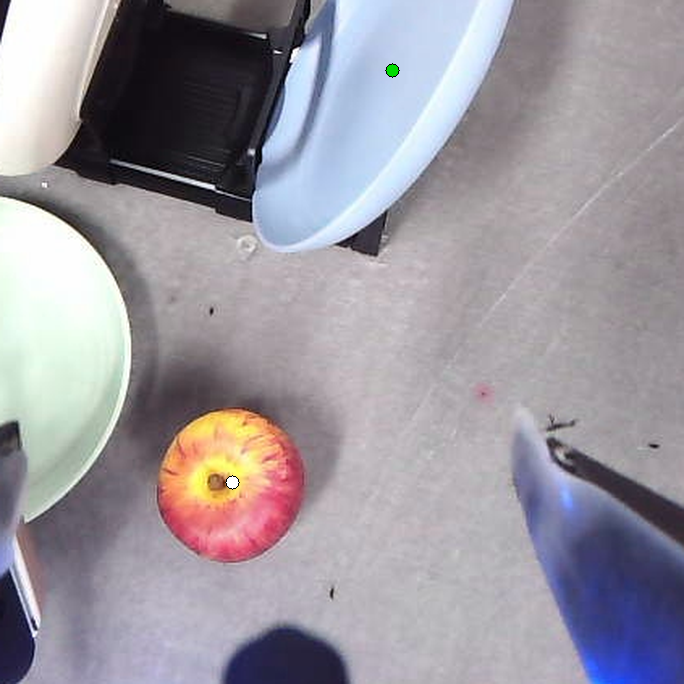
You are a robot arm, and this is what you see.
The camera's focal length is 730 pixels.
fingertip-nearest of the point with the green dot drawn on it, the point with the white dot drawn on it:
the point with the white dot drawn on it
